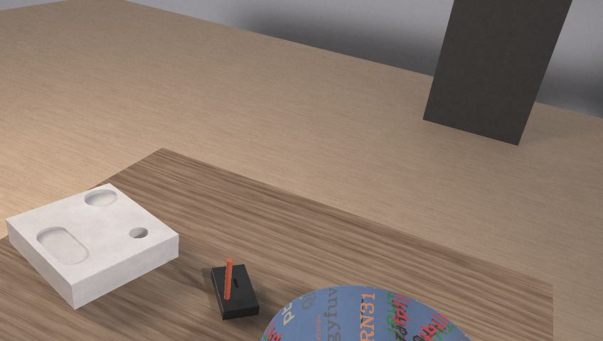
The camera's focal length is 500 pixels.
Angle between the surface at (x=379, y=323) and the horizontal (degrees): 59
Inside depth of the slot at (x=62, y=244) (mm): 5
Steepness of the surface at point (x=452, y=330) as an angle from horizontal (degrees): 75
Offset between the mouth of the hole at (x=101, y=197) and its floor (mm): 7
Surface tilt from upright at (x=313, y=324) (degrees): 31
